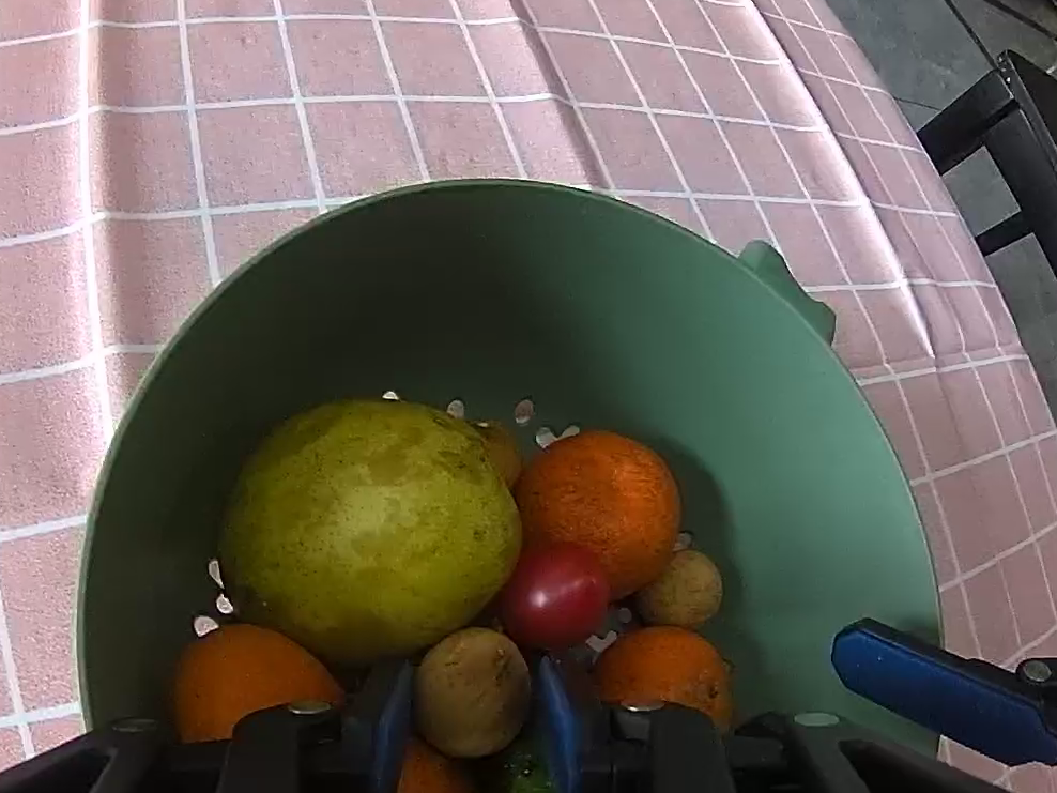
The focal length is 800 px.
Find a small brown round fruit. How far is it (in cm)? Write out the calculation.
Position in the image: (470, 683)
Opposite edges: (471, 628), (471, 757)
Size in the image = 757 - 628 = 129 px
Physical size ≈ 2.7 cm
Depth = focal length · physical size / size in the image = 800 · 2.7 / 129 = 16.7 cm
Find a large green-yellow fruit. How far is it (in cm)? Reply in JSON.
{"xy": [369, 533], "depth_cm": 15.8}
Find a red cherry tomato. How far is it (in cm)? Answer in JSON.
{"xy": [553, 600], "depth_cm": 18.3}
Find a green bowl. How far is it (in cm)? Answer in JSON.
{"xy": [493, 296], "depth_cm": 19.5}
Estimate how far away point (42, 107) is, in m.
0.220
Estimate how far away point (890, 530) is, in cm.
19.2
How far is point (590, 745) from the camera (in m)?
0.103
